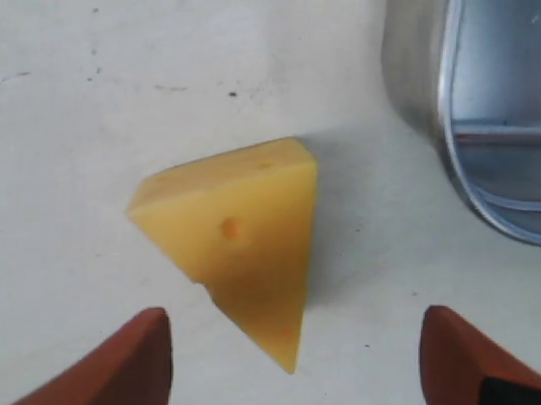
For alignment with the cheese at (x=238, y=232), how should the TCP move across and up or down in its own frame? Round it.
To line the gripper up with the cheese at (x=238, y=232) in its own frame, it should move 2 centimeters to the left and 2 centimeters up.
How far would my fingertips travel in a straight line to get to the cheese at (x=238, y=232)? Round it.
Measured from the fingertips, the cheese at (x=238, y=232) is 3 centimeters away.
